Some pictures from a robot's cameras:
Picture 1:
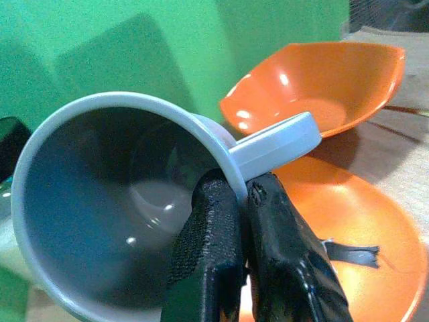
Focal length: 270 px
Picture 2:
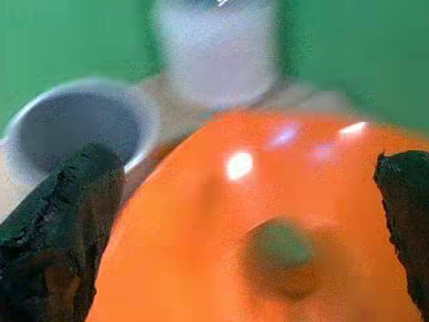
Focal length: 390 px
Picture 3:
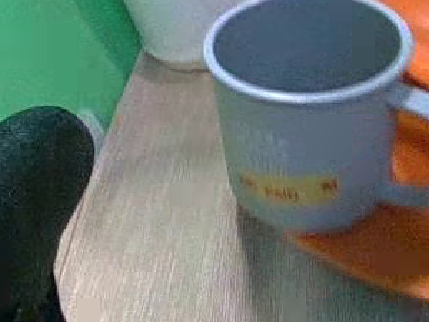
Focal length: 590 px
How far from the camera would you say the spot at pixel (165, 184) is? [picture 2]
Its depth is about 22.0 centimetres.
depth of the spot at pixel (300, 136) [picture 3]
Around 20.5 centimetres.
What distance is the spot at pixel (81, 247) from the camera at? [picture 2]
It's about 7.3 centimetres away.
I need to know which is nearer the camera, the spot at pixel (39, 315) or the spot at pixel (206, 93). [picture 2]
the spot at pixel (39, 315)
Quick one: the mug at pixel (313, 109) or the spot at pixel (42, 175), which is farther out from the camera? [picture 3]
It would be the mug at pixel (313, 109).
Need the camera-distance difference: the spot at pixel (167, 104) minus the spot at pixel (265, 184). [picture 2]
Estimated 13.3 centimetres.
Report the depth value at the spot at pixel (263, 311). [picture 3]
The camera is 25.5 centimetres from the spot at pixel (263, 311).
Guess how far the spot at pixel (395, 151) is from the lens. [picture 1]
27.9 centimetres.
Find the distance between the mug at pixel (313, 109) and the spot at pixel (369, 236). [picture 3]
Looks like 7.4 centimetres.
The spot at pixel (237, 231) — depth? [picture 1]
6.5 centimetres, roughly.
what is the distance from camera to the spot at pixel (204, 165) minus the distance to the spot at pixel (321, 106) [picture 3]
The spot at pixel (204, 165) is farther by 13.2 centimetres.
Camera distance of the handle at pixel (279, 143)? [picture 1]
The depth is 8.7 centimetres.
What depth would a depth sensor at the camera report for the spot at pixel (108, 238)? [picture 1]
It's 12.1 centimetres away.
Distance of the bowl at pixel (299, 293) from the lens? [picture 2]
I'd say 22.0 centimetres.
